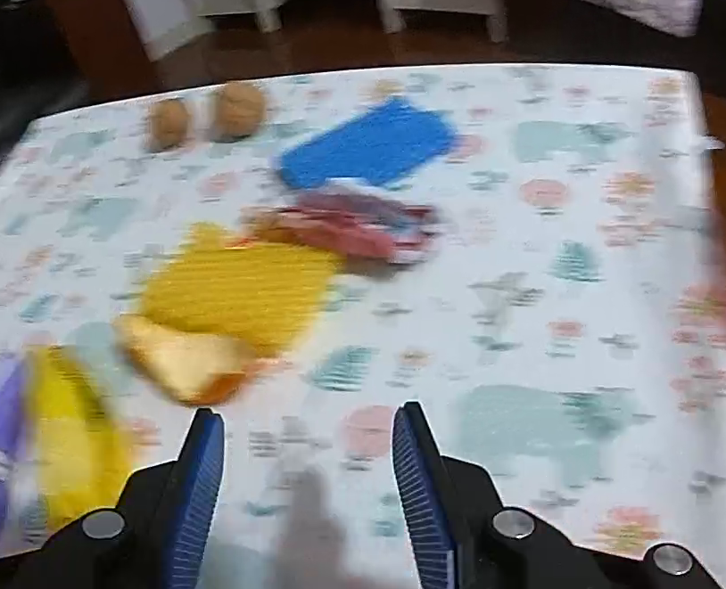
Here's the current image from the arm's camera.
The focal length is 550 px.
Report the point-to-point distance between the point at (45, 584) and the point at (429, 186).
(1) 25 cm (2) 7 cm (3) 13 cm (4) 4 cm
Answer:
1
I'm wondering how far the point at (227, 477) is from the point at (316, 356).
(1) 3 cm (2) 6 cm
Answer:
2
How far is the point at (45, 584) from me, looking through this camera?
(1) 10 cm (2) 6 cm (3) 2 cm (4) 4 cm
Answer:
2
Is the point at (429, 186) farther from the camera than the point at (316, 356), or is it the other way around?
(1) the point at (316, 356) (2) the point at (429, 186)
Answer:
2
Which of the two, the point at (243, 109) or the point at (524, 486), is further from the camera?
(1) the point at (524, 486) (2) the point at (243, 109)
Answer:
2
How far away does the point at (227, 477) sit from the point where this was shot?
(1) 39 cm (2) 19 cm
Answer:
2
